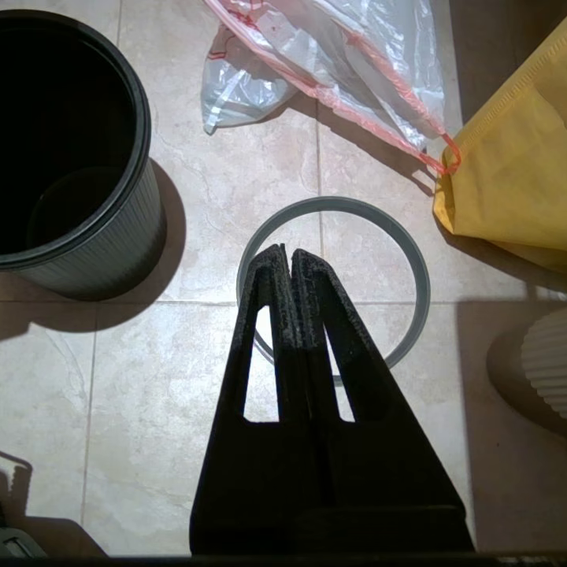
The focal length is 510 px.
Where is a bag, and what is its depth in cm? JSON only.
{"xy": [343, 50], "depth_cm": 59.9}
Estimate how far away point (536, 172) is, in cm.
52.4
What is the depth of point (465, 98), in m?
0.715
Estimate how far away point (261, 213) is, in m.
0.694
